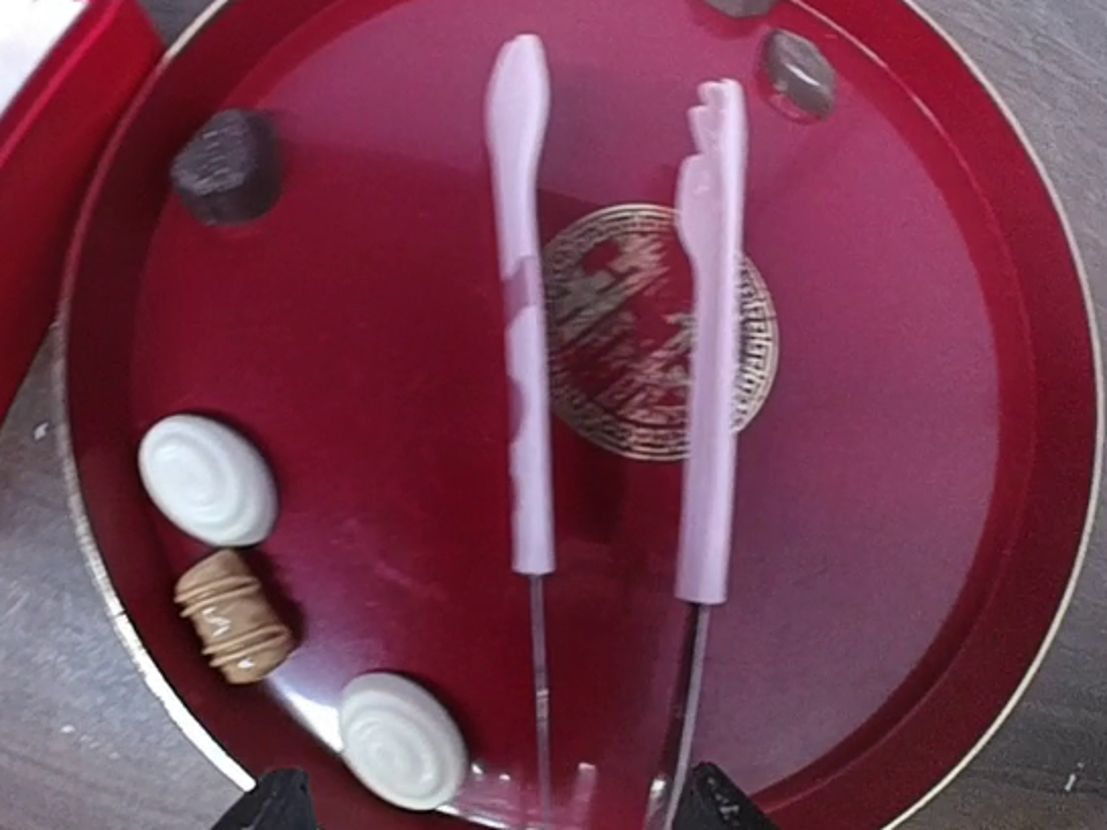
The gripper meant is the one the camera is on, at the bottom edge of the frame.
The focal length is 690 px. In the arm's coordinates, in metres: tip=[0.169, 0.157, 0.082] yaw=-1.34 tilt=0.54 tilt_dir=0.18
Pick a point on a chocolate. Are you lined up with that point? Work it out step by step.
Chocolate: pixel (230, 165)
Going straight down, the gripper lands at: (483, 689)
Gap right in the image ~ -0.063 m
Gap up in the image ~ 0.132 m
Image right, in the arm's axes = (cos(yaw), sin(yaw)) = (cos(-1.34), sin(-1.34)) = (0.229, -0.973)
Image up, in the arm's axes = (-sin(yaw), cos(yaw)) = (0.973, 0.229)
Move = gap right * image right + gap up * image up = -0.063 * (0.229, -0.973) + 0.132 * (0.973, 0.229) = (0.114, 0.092) m
New position = tip + move = (0.169, 0.157) + (0.114, 0.092) = (0.283, 0.249) m
Length of the move = sqrt(0.114**2 + 0.092**2) = 0.146 m
Lined up (within 0.02 m)? 0.146 >= 0.02, so no
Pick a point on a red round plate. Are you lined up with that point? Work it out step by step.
Red round plate: pixel (921, 441)
Going straight down, the gripper lands at: (483, 689)
Gap right in the image ~ 0.129 m
Gap up in the image ~ 0.061 m
Image right, in the arm's axes = (cos(yaw), sin(yaw)) = (cos(-1.34), sin(-1.34)) = (0.229, -0.973)
Image up, in the arm's axes = (-sin(yaw), cos(yaw)) = (0.973, 0.229)
Move = gap right * image right + gap up * image up = 0.129 * (0.229, -0.973) + 0.061 * (0.973, 0.229) = (0.089, -0.112) m
New position = tip + move = (0.169, 0.157) + (0.089, -0.112) = (0.258, 0.045) m
Length of the move = sqrt(0.089**2 + (-0.112)**2) = 0.143 m
Lined up (within 0.02 m)? 0.143 >= 0.02, so no
